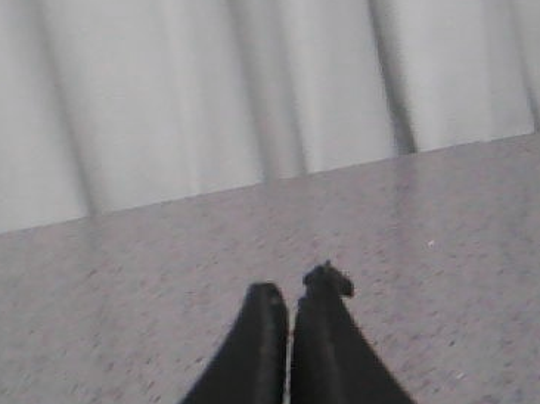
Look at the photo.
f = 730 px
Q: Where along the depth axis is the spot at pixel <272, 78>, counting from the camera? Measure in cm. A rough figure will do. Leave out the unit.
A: 65
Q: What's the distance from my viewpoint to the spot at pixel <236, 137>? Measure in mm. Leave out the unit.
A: 639
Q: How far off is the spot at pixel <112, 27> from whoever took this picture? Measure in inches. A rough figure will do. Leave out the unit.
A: 24
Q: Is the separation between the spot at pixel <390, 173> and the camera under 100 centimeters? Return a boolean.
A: true
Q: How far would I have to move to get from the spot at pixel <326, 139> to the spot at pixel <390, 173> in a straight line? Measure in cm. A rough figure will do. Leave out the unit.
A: 7
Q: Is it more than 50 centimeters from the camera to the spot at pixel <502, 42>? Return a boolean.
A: true
